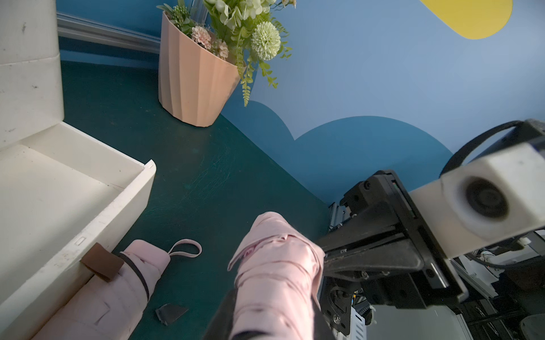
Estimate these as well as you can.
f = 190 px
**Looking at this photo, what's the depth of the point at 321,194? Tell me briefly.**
Somewhere near 0.700 metres.

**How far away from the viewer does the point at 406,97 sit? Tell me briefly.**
About 0.511 metres.

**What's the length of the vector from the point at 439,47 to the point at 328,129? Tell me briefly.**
My estimate is 0.301 metres.

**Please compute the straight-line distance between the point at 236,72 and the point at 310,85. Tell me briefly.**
Best guess: 0.242 metres.

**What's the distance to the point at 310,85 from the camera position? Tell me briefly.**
About 0.569 metres.

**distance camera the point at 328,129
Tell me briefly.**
Roughly 0.606 metres.

